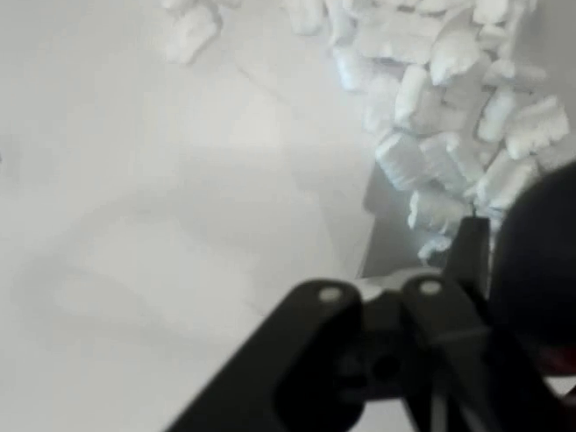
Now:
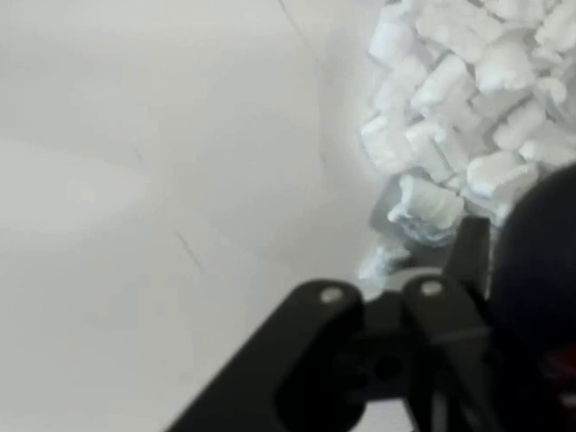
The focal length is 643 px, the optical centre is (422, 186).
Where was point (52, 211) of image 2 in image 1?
[142, 315]
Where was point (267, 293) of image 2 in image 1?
hidden
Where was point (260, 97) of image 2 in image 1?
[262, 160]
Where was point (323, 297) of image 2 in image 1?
on the gripper
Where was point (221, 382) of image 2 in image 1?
on the gripper
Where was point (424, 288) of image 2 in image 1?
on the gripper
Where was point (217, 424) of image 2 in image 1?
on the gripper
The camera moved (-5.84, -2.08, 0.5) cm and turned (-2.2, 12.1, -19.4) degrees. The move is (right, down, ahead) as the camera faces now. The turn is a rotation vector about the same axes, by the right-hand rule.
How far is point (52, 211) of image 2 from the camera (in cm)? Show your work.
Same point in image 1: (142, 315)
Lens distortion: small
Corrected for the turn = (142, 315) rotated by (2.2, -12.1, 19.4) degrees = (-63, 168)
Disparity in x = -63 - 52 = -115 px
Pixels from centre = -63 - 422 = -485 px
Depth = (focal length · move right - pixels from centre · move ahead) / disparity = (643 · (-5.84) - (-485) · 0.5) / (-115) = (-3755.12 - (-242.5)) / (-115) = -3512.62 / (-115) = 30.5 cm
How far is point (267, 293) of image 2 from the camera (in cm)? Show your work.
Same point in image 1: hidden, so can't triangulate
Depth ≈ 34.0 cm
